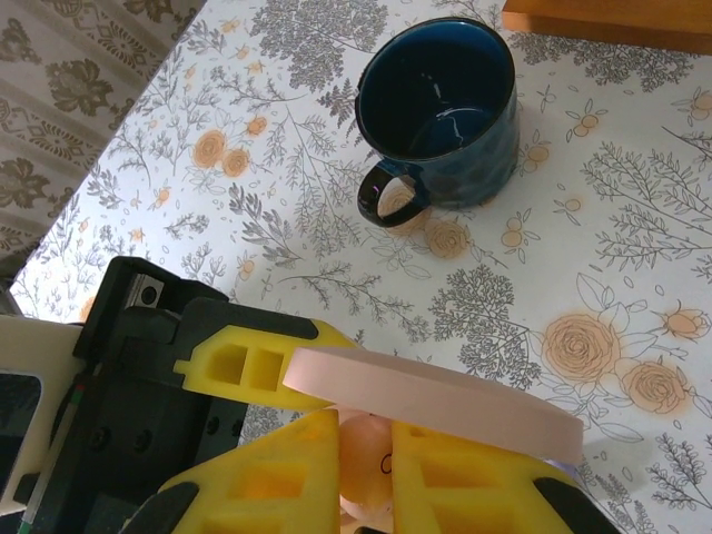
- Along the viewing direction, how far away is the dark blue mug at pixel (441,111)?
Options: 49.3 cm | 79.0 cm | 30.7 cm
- 30.7 cm
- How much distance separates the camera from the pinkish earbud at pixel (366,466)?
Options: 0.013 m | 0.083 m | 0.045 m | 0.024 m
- 0.083 m
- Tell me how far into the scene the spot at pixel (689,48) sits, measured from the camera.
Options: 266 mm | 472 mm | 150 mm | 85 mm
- 266 mm
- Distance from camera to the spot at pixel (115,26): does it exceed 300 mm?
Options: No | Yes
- Yes
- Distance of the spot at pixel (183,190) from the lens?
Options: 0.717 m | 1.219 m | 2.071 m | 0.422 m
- 0.422 m
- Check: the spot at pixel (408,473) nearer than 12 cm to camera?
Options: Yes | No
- Yes
